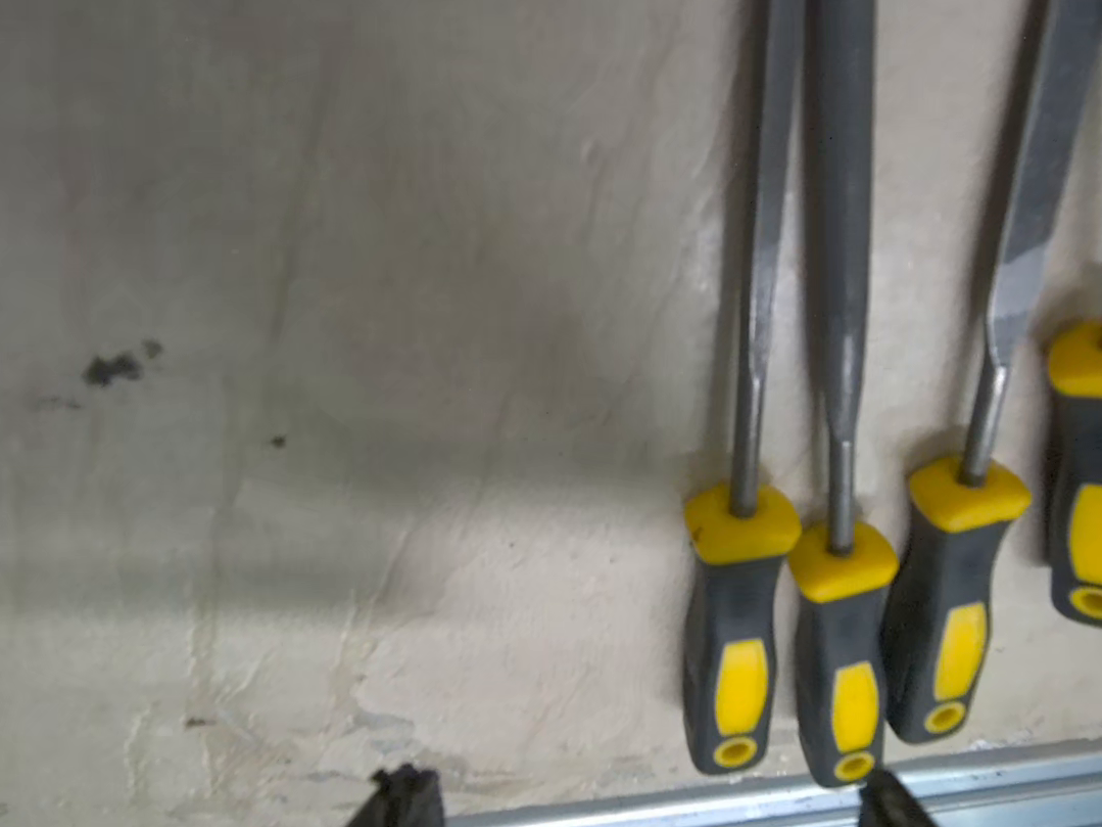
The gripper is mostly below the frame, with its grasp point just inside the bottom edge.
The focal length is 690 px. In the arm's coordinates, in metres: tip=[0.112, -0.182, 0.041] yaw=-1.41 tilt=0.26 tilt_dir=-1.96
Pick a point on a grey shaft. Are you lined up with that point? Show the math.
Grey shaft: at (784, 9)
Going straight down, the gripper lands at: (613, 624)
Offset right in the image ≈ 0.021 m
Offset up in the image ≈ 0.088 m
Image right, in the arm's axes = (cos(yaw), sin(yaw)) = (cos(-1.41), sin(-1.41)) = (0.160, -0.987)
Image up, in the arm's axes = (-sin(yaw), cos(yaw)) = (0.987, 0.160)
Move = offset right × image right + offset up × image up = 0.021 × (0.160, -0.987) + 0.088 × (0.987, 0.160) = (0.090, -0.007) m
Goal = tip + move = (0.112, -0.182) + (0.090, -0.007) = (0.202, -0.189) m
Distance to move = √(0.090² + (-0.007)²) = 0.090 m
Lined up (within 0.02 m)? 0.090 ≥ 0.02, so no
